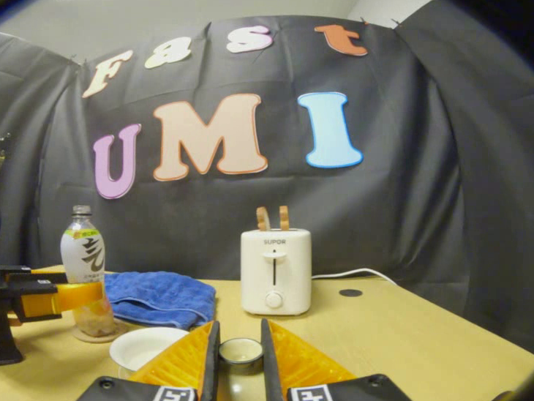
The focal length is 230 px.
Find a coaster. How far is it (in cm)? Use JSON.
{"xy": [81, 335], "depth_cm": 26.4}
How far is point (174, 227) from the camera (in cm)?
75.5
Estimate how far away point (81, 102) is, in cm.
80.7
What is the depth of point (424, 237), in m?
0.581
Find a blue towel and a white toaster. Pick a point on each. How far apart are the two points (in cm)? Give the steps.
Blue towel: pixel (159, 298), depth ≈ 40.3 cm
White toaster: pixel (276, 249), depth ≈ 40.1 cm
Gap across the image ≈ 24.2 cm
Depth gap = 40.3 − 40.1 = 0.2 cm
Total distance = √(gap across the image² + depth gap²) = √(24.2² + 0.2²) = 24.2 cm
